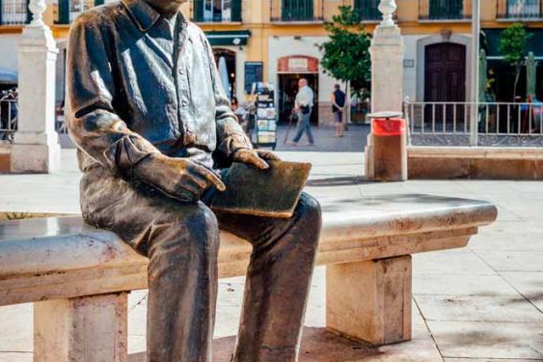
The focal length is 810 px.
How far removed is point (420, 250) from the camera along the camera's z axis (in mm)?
3704

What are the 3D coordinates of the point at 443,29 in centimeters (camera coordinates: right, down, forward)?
(598, -528, 2791)

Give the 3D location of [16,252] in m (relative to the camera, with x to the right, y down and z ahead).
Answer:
(-0.80, 0.22, 2.59)

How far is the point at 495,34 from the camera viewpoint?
2724 cm

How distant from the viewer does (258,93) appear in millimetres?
18509

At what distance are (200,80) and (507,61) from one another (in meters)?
24.4

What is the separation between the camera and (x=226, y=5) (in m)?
29.4

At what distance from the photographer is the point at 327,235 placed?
3226 mm

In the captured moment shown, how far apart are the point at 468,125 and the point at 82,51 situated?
34.8 feet

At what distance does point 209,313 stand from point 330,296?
1.41 metres

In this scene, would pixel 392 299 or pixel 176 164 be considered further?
pixel 392 299

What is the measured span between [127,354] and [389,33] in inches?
349

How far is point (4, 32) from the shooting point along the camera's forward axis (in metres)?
30.5

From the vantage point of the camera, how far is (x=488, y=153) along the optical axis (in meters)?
11.8

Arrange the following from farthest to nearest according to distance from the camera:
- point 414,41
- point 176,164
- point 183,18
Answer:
point 414,41 → point 183,18 → point 176,164

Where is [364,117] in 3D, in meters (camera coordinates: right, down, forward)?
(3.29, -2.26, 28.61)

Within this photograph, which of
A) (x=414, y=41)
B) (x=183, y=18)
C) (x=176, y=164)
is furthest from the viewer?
(x=414, y=41)

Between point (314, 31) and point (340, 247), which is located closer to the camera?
point (340, 247)

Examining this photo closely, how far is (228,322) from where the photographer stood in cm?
416

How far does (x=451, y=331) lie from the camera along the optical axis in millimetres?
3950

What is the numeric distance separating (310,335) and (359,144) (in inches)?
649

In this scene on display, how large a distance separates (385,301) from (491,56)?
24.6 metres

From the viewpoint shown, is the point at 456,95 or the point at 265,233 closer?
the point at 265,233
